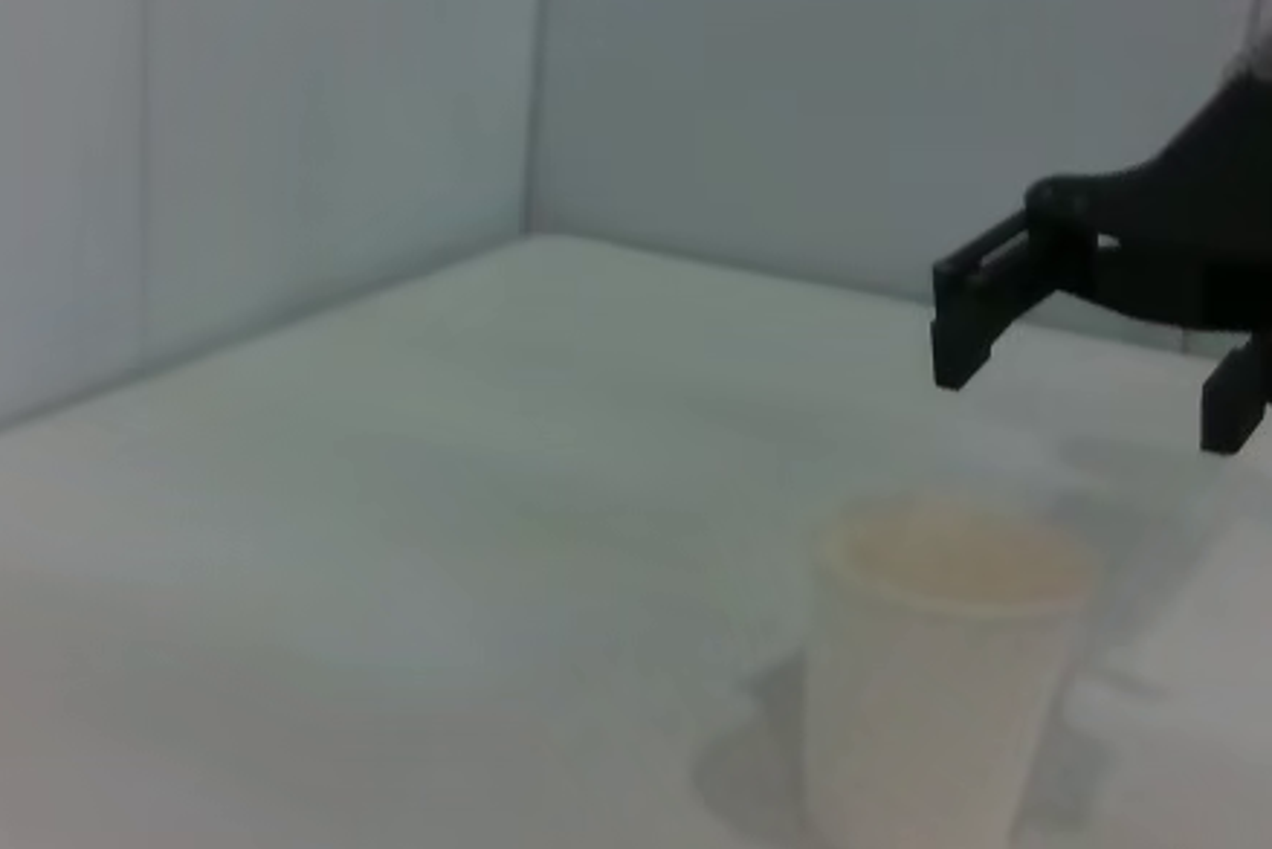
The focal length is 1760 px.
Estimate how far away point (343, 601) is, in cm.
56.1
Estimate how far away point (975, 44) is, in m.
0.950
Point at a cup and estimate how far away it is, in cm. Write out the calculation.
Location: (931, 691)
Opposite edges: (806, 644), (1047, 718)
Apparent size = sqrt((1047 - 806)**2 + (718 - 644)**2) = 252 px
Real size ~ 5.9 cm
Depth = focal length * real size / apparent size = 1760 * 5.9 / 252 = 41.2 cm
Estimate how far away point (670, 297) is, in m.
0.956
